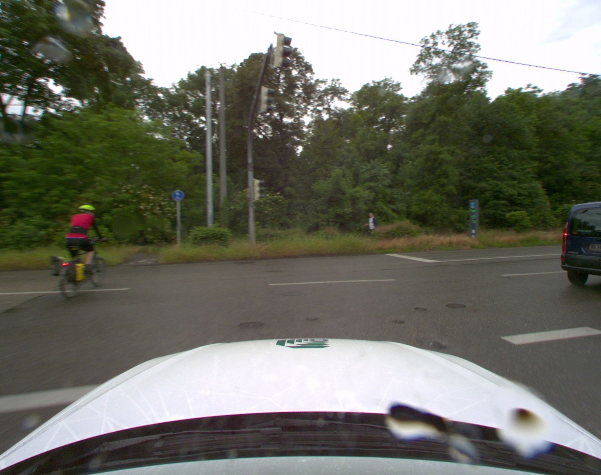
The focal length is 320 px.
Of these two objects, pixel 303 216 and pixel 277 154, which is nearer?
pixel 303 216

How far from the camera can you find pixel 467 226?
2248 centimetres

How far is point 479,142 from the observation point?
79.2ft

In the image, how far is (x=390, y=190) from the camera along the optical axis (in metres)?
22.4

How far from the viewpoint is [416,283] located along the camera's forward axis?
7320 millimetres

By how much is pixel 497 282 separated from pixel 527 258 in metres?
4.89

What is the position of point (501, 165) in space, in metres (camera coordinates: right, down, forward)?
(15.32, -5.44, 24.13)

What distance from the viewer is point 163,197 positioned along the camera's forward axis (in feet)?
59.2

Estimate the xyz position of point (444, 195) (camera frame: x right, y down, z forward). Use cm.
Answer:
(956, -279, 2108)

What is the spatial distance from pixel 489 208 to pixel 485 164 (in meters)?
3.69

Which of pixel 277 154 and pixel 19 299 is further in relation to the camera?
pixel 277 154

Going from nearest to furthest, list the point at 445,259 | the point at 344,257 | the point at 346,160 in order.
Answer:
the point at 445,259 → the point at 344,257 → the point at 346,160

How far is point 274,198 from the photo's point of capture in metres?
21.3

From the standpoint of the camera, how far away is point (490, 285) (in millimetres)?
7000

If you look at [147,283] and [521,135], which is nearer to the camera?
[147,283]

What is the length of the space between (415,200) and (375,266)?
13953 millimetres

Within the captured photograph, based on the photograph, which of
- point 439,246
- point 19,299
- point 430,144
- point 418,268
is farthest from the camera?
point 430,144

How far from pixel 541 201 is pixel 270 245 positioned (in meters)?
21.7

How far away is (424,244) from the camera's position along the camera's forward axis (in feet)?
49.3

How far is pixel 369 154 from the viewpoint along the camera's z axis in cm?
3004

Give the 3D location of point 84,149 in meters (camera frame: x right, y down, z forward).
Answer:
(-12.92, -5.20, 18.63)

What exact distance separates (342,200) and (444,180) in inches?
279

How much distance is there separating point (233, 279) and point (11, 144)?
53.6 ft
